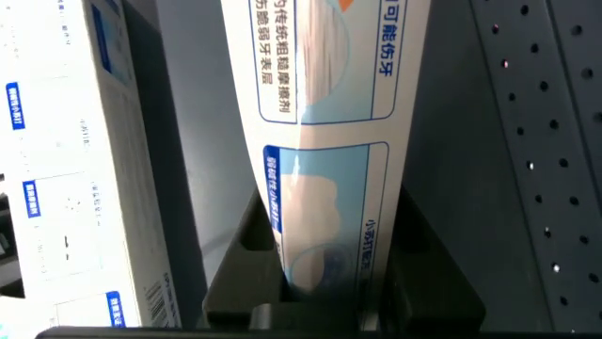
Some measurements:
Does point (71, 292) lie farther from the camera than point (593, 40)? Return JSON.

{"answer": false}

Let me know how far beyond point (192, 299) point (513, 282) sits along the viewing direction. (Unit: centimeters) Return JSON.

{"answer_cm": 4.1}

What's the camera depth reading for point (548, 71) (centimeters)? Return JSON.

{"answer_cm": 18.8}

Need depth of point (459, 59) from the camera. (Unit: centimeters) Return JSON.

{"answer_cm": 22.4}

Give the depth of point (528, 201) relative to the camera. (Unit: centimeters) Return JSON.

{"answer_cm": 22.2}

